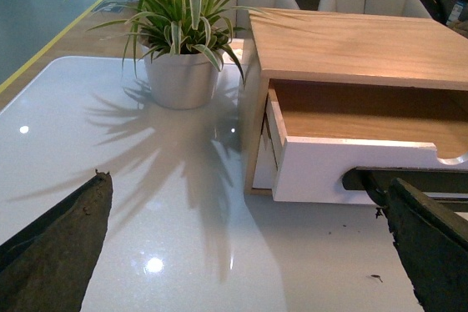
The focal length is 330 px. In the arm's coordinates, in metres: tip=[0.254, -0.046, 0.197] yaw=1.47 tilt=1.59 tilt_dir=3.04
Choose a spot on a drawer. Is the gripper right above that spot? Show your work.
Drawer: pixel (318, 167)
Going straight down, the gripper lands: below the image
Offset right in the image ≈ 0.095 m
Offset up in the image ≈ 0.172 m
Image right, in the arm's axes = (cos(yaw), sin(yaw)) = (cos(1.47), sin(1.47)) = (0.101, 0.995)
Image up, in the arm's axes = (-sin(yaw), cos(yaw)) = (-0.995, 0.101)
Move = offset right × image right + offset up × image up = 0.095 × (0.101, 0.995) + 0.172 × (-0.995, 0.101) = (-0.162, 0.112) m
Goal = tip + move = (0.254, -0.046) + (-0.162, 0.112) = (0.092, 0.066) m
Length of the move = √((-0.162)² + 0.112²) = 0.197 m
Lined up (within 0.02 m)? 0.197 ≥ 0.02, so no
